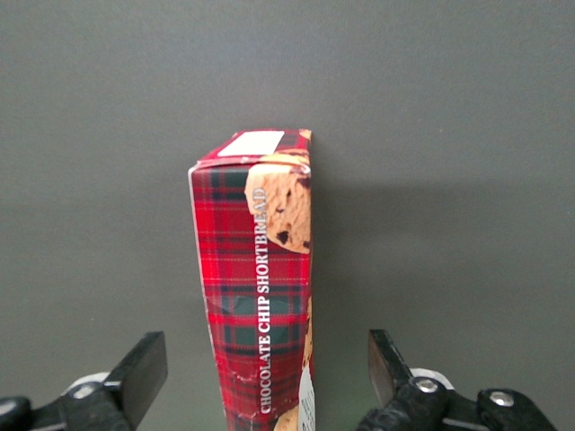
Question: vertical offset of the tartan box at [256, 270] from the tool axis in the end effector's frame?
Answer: It's 4.0 cm up.

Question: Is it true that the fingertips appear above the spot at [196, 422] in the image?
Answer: Yes.

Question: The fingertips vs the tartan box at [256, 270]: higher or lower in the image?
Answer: The fingertips are lower in the image.

